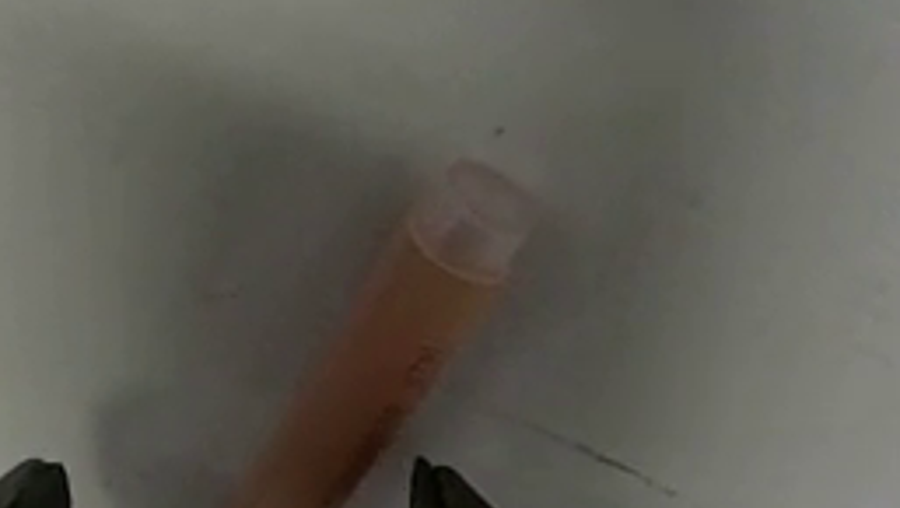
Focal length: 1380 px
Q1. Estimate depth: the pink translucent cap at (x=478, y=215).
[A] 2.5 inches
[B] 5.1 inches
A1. B

